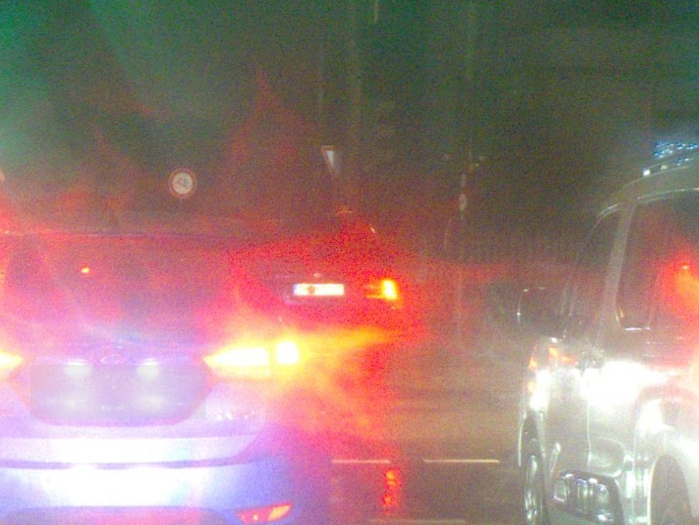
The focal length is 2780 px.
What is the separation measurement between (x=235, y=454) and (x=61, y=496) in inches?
25.8

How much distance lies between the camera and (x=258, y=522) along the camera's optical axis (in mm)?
10212

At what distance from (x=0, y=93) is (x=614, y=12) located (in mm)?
15927

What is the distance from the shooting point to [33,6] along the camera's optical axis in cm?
6860

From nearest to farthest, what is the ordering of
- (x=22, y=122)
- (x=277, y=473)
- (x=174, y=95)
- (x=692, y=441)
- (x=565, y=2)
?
(x=692, y=441) < (x=277, y=473) < (x=174, y=95) < (x=565, y=2) < (x=22, y=122)

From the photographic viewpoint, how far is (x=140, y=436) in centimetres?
1023

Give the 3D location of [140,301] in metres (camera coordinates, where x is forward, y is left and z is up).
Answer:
(10.23, 0.77, -0.14)

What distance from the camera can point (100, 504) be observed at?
33.3 feet

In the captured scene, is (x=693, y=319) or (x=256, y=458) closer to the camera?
(x=693, y=319)

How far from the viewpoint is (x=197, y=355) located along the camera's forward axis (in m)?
10.2

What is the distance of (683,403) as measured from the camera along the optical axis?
31.1 ft

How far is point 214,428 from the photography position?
403 inches

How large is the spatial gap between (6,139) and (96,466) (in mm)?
59230

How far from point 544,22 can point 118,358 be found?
52.7m

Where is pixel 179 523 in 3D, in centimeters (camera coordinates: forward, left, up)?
(1016, 62, -95)

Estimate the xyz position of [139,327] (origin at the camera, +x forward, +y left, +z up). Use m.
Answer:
(10.20, 0.77, -0.24)

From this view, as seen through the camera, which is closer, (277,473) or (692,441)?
(692,441)

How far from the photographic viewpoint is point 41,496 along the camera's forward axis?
400 inches

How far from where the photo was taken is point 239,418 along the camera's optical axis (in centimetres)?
1027

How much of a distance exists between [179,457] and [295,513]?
0.48 meters

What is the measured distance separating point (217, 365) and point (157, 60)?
45.3 m

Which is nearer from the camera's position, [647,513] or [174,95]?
[647,513]

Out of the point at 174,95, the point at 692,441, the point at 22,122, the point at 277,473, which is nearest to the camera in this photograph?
the point at 692,441
